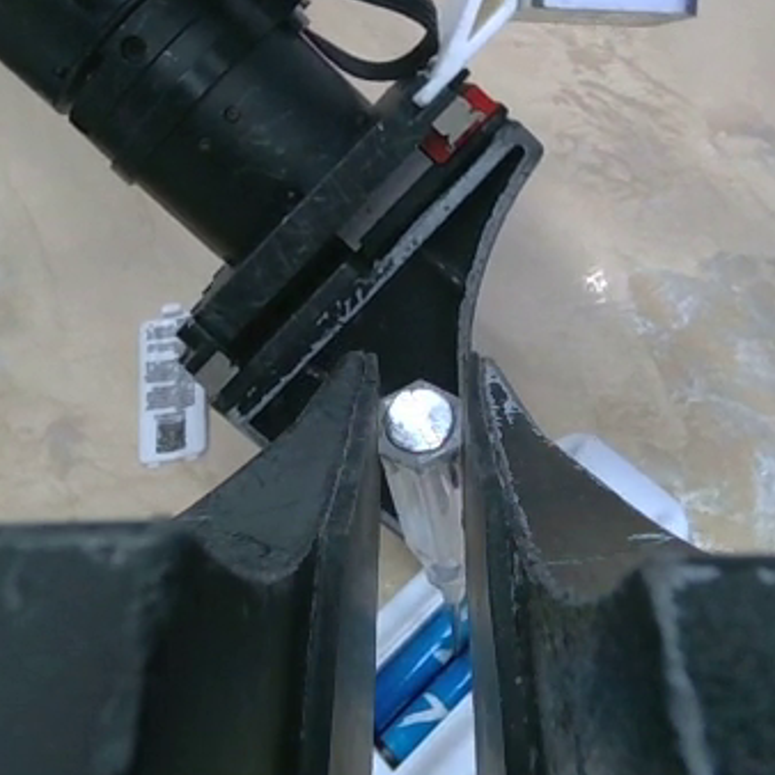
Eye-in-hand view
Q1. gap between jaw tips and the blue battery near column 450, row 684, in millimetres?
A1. 119 millimetres

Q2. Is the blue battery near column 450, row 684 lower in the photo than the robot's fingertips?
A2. yes

